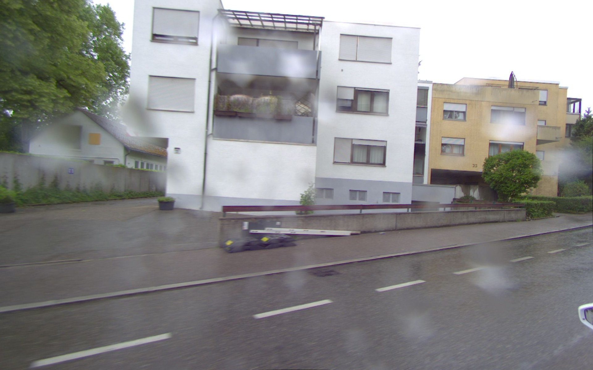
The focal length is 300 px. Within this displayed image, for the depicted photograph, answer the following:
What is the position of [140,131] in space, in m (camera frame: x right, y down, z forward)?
(-6.60, -2.26, 12.72)

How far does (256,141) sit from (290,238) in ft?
21.6

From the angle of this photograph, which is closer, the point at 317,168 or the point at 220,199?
the point at 220,199

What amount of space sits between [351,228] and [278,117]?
6319 mm

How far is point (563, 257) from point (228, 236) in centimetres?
755

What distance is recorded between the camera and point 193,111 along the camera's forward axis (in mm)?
12804

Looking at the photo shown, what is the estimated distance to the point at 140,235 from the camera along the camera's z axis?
7.61 metres

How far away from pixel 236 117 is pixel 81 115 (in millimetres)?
20502

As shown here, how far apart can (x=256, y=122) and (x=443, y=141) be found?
60.5 feet

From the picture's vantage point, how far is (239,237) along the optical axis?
6.91m

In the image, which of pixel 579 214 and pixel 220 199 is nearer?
pixel 220 199

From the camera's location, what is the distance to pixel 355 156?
1717cm

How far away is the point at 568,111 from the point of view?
35.8 meters

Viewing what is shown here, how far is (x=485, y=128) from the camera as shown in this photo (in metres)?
25.2

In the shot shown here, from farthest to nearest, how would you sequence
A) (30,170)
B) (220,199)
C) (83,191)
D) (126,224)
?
1. (83,191)
2. (30,170)
3. (220,199)
4. (126,224)

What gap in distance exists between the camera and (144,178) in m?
23.8

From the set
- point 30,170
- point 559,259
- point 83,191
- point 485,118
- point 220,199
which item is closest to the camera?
point 559,259

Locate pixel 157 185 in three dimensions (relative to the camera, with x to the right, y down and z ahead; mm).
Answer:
(-12088, -167, 26116)

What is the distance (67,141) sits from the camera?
2648cm

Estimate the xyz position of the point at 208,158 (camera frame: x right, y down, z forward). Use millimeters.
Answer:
(-3803, -1186, 12846)

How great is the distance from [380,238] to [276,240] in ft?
9.69

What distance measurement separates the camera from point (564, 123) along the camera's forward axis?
3650cm
